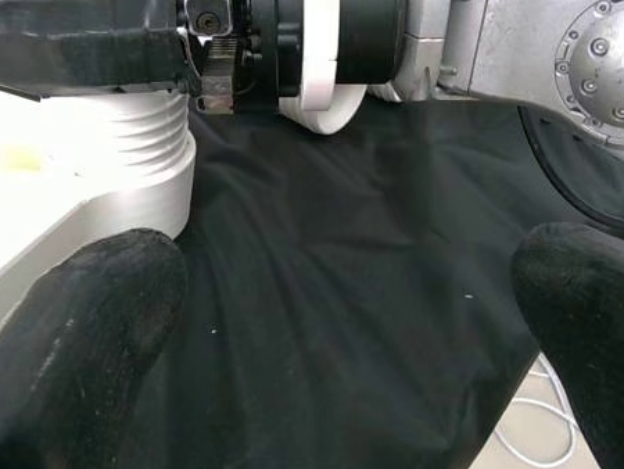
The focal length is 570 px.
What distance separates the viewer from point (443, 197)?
257mm

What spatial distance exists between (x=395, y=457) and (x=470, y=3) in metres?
0.128

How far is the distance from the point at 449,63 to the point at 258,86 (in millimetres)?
58

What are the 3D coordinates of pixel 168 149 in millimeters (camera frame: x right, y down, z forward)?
(-44, -26, 171)

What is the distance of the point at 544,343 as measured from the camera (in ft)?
0.298

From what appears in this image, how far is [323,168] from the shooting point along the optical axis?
0.262 metres

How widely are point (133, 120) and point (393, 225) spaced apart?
11.9cm

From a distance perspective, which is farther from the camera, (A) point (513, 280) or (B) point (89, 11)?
(B) point (89, 11)

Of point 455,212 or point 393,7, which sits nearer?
point 393,7

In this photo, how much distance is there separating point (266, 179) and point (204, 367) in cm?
10.2

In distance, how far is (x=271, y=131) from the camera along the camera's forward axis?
277mm

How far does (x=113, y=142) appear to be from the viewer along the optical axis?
0.520 ft

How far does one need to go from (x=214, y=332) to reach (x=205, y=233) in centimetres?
4.9

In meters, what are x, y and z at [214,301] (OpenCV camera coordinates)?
(-0.033, 0.023, 0.189)

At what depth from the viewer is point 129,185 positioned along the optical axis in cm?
16.8

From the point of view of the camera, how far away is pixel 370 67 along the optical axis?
0.522 ft

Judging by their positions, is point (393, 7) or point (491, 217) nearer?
point (393, 7)

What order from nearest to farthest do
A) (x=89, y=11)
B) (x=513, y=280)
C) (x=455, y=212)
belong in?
(x=513, y=280), (x=89, y=11), (x=455, y=212)

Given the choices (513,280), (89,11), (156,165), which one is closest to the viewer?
(513,280)

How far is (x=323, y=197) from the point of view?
0.243m

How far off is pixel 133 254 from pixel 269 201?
0.153 m

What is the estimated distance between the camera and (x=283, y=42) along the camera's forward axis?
0.142 meters

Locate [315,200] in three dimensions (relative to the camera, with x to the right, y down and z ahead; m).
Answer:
(0.001, -0.015, 0.241)
